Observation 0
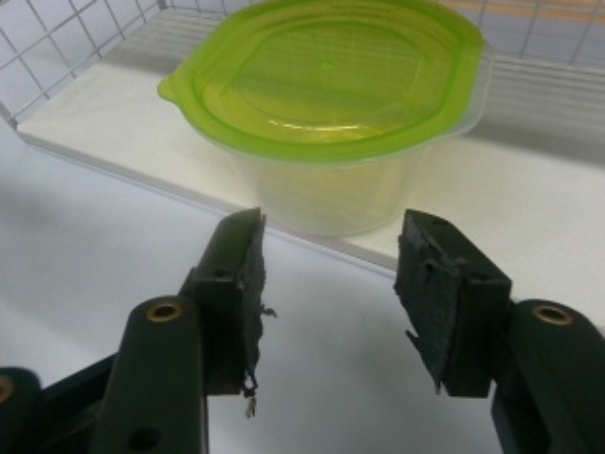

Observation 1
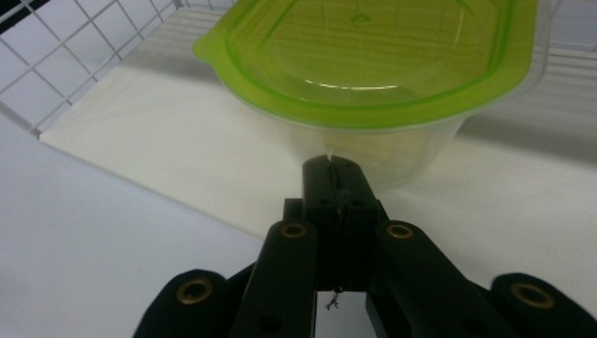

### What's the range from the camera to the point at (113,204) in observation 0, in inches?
Approx. 9in.

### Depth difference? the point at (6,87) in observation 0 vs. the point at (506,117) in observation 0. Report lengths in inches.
Approx. 4in.

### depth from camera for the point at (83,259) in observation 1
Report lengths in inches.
Approx. 6in.

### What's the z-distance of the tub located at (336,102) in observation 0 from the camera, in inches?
Approx. 6in.

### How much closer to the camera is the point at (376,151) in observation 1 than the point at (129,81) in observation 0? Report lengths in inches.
5in.

